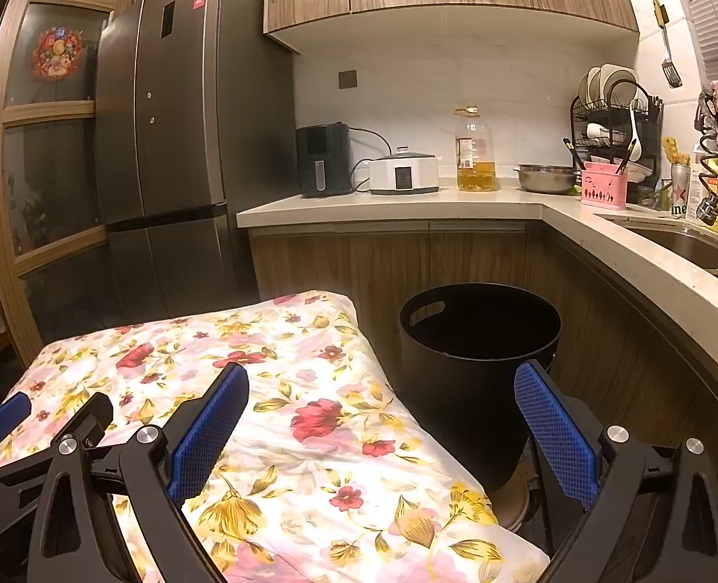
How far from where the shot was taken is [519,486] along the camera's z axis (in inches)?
16.77

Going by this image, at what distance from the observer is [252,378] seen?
1.412ft

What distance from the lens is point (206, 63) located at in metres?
0.75

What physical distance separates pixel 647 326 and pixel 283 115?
4.875 feet

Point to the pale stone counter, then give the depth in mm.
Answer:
(435, 204), 883 mm

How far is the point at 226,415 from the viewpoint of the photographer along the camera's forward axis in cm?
9.4

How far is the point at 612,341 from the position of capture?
43.6cm

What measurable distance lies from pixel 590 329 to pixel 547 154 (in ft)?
3.42

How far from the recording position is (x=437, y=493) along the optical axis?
0.25 m

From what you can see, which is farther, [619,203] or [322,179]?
[322,179]

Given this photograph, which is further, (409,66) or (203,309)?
(409,66)

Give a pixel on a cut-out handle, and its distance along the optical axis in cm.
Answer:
[427, 313], 52.2 cm

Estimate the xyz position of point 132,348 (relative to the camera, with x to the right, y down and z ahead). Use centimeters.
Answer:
(-43.3, 11.3, 50.4)

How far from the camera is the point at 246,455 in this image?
298 millimetres

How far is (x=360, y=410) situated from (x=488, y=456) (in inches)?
7.60

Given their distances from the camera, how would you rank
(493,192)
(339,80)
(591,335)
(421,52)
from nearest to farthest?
(591,335) < (493,192) < (421,52) < (339,80)

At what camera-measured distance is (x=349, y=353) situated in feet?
1.63

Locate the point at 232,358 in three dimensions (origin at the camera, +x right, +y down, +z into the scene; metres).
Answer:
(-0.201, 0.107, 0.483)

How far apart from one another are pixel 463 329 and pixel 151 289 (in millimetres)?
1189
